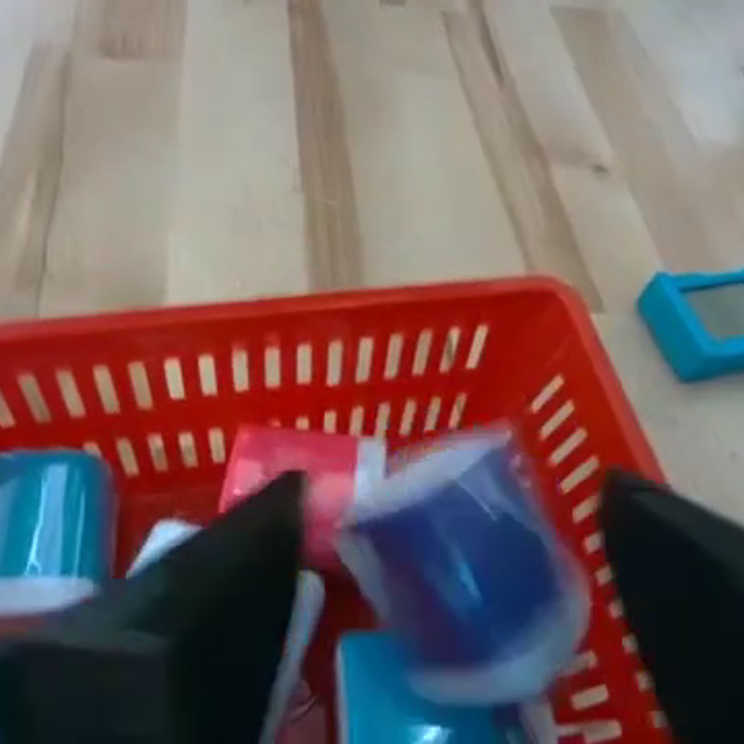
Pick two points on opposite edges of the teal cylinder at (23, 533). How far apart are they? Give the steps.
Real size ≈ 3.3 cm
Endpoints: (23, 451), (23, 614)
Size in pixels = 614 - 451 = 163 px
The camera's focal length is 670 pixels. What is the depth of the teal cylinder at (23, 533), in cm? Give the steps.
Depth = focal length × real size / size in pixels = 670 × 3.3 / 163 = 13.6 cm
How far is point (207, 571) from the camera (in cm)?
6.9
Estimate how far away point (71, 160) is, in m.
0.228
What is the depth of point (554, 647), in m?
0.102
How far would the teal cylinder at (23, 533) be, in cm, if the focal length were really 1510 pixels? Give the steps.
Depth = focal length × real size / size in pixels = 1510 × 3.3 / 163 = 30.6 cm
